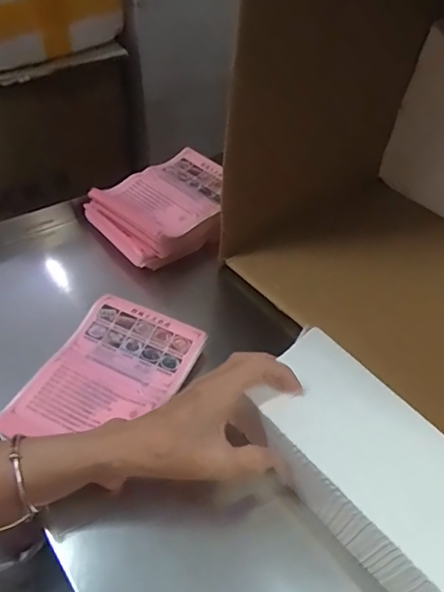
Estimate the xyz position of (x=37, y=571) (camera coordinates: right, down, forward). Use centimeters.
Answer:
(-36.7, 55.2, 94.2)

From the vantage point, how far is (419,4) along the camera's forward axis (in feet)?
1.645

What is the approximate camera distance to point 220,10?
0.824 m

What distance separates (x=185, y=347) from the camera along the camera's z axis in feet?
1.548

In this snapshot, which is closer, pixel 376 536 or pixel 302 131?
pixel 376 536

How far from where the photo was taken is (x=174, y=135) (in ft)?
2.940

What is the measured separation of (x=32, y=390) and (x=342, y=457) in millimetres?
276

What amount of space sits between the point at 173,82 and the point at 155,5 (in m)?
0.113

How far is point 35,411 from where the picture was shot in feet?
1.407

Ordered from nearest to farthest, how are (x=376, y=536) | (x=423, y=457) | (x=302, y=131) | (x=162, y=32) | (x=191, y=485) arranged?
(x=376, y=536), (x=423, y=457), (x=191, y=485), (x=302, y=131), (x=162, y=32)

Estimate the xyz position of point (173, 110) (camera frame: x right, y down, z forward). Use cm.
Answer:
(-8.5, -32.2, 86.2)

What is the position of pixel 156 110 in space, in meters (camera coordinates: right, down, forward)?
(-0.112, -0.316, 0.845)

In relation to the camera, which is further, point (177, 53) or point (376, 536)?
point (177, 53)

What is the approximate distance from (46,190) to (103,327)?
1.455ft

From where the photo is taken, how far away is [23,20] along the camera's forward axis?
634 millimetres

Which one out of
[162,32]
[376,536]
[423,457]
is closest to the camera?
[376,536]

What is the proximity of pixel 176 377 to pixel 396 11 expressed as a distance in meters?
0.425

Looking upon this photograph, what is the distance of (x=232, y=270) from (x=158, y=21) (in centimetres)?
43.9

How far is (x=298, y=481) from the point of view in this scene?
14.92 inches

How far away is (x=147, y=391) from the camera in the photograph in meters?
0.448

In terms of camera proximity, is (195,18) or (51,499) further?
(195,18)

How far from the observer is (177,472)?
1.103 ft

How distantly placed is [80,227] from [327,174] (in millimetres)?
320
